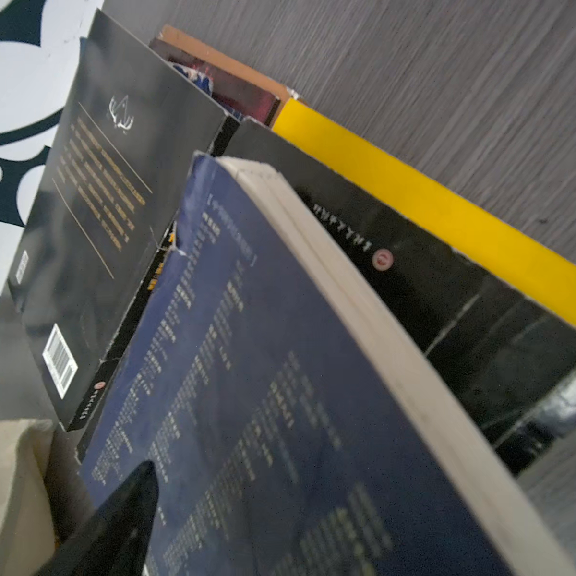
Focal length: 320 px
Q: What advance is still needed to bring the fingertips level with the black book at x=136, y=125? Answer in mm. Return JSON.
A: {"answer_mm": 129}
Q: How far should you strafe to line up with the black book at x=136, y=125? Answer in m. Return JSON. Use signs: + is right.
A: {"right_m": -0.079}
